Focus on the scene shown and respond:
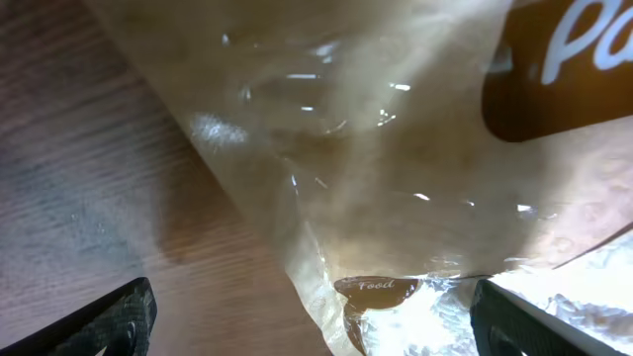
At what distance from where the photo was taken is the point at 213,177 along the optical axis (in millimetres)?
79

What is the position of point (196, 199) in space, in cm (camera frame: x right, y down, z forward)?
(-3.0, 0.6, 8.3)

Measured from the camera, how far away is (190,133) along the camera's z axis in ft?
0.235

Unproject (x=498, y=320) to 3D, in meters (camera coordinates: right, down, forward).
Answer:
(0.047, 0.037, 0.081)

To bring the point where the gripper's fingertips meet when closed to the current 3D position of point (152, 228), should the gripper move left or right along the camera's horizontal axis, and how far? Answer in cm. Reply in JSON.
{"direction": "left", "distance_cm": 4.4}

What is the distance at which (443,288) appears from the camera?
0.104 metres

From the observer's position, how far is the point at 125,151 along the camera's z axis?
0.242ft

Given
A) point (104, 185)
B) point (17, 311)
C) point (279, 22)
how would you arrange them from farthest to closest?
1. point (17, 311)
2. point (104, 185)
3. point (279, 22)

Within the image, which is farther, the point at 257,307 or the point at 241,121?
the point at 257,307

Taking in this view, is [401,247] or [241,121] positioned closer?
[241,121]

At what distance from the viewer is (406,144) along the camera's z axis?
0.073 metres

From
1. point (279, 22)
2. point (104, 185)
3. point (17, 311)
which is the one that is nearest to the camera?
point (279, 22)

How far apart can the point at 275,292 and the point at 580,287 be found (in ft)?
0.320

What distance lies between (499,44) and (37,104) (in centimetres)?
9.4

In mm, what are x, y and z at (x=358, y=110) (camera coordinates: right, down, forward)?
(10, -14, 69)

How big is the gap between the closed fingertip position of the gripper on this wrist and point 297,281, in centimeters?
1.0

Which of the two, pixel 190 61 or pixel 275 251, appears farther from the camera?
pixel 275 251

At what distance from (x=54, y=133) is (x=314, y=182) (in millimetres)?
59

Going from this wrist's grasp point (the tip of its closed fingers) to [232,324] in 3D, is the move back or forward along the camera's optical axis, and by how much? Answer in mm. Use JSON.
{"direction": "forward", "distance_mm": 25}

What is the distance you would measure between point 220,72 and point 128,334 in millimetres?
70

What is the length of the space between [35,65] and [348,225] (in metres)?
0.077

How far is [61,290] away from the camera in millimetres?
104

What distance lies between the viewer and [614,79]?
0.064 meters

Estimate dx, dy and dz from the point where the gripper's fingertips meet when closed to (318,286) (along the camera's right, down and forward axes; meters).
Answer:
(0.002, 0.001, 0.010)

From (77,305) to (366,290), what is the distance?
99mm

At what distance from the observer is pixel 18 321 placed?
0.115 meters

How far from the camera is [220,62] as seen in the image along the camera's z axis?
63 mm
